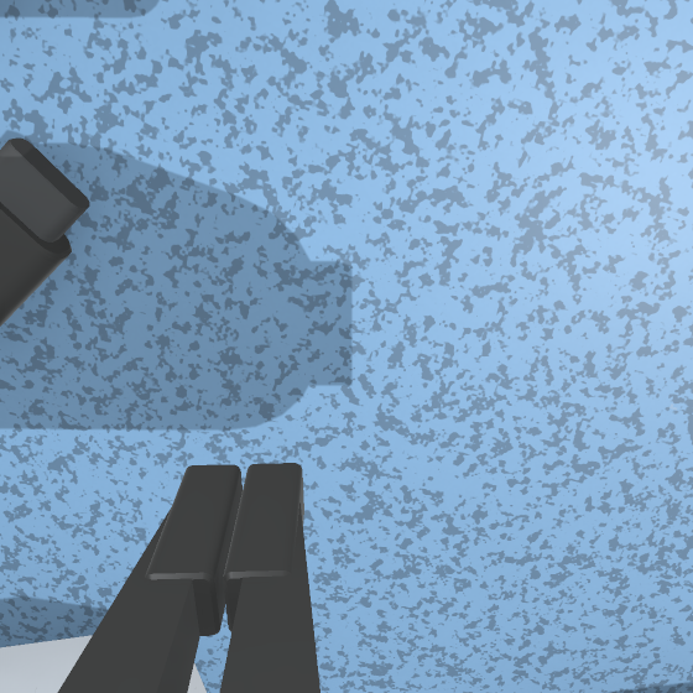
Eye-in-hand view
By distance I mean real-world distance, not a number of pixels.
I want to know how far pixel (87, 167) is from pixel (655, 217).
Close to 9.5 centimetres.

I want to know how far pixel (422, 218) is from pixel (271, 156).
Close to 2.7 centimetres.

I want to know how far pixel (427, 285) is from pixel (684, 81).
Close to 5.0 centimetres.

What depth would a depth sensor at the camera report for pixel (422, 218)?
Approximately 10.5 centimetres.

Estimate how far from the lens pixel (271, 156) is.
Maybe 10.2 centimetres.

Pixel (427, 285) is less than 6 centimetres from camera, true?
No.

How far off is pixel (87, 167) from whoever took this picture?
Maybe 10.3 centimetres.

